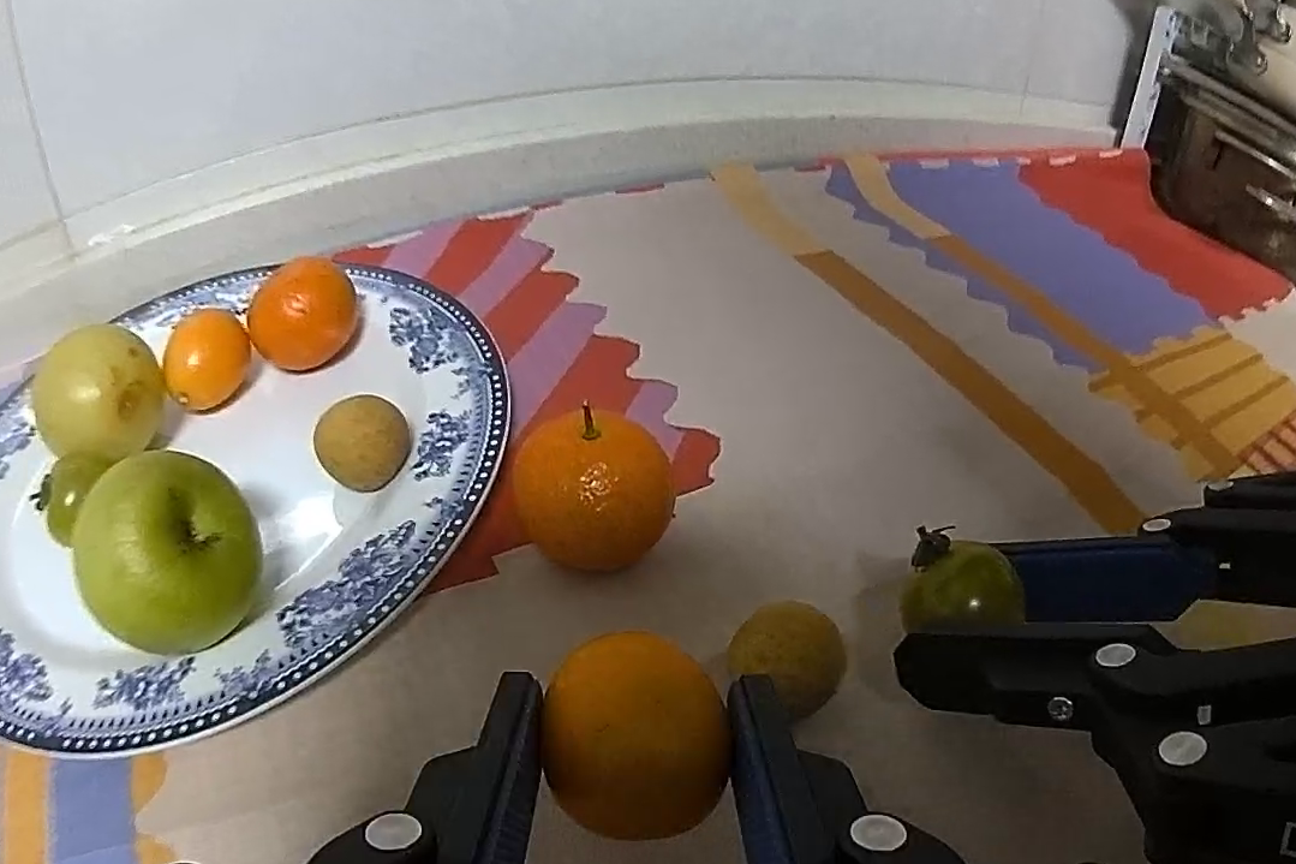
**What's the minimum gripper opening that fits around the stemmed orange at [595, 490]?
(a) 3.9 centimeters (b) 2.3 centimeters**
a

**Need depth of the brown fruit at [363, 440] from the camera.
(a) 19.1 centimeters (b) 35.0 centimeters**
a

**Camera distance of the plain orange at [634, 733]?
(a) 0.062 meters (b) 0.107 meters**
b

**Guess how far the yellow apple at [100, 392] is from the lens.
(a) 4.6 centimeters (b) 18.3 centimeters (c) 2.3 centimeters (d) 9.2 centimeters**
b

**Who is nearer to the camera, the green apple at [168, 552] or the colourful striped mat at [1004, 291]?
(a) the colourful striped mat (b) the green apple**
b

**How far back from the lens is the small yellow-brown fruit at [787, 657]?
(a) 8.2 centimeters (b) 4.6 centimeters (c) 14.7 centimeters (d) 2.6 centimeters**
c

